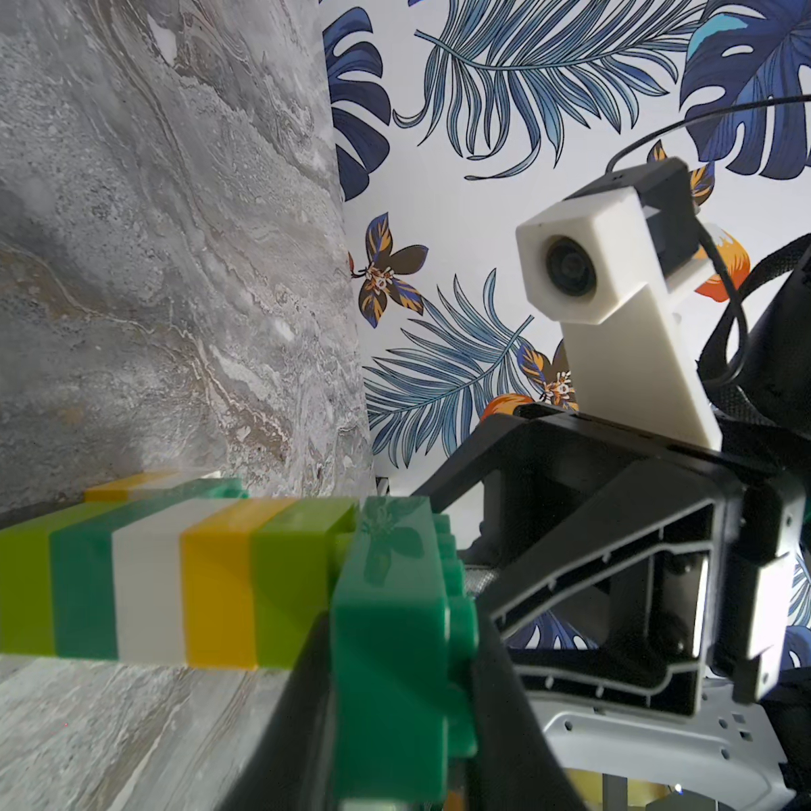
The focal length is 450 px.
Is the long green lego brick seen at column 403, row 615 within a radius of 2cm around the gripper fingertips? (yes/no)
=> No
